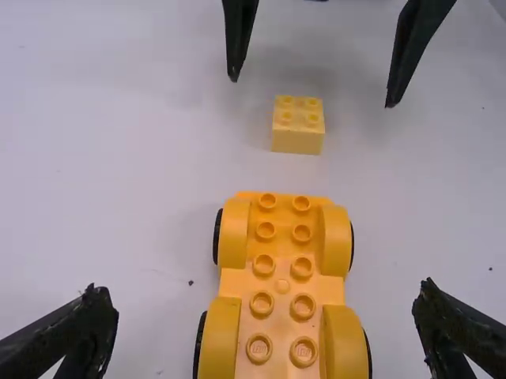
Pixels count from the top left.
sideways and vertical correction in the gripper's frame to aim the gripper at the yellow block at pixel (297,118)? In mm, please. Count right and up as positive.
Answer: [23, 29]
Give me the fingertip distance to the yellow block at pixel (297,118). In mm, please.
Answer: 130
